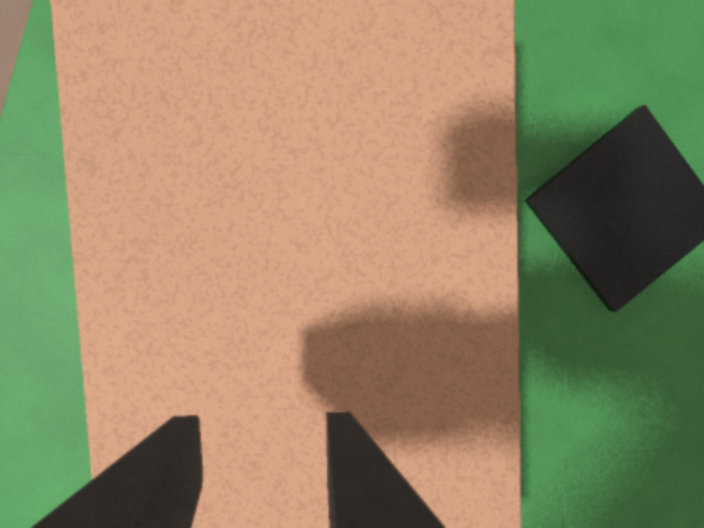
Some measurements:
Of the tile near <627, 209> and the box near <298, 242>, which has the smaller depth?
box
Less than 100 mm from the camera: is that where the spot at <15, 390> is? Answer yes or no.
no
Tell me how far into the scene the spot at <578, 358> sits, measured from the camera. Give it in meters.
0.264
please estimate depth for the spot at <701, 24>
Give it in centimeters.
25.6
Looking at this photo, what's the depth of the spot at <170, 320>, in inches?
6.1
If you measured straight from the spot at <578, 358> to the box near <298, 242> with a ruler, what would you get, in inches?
7.0
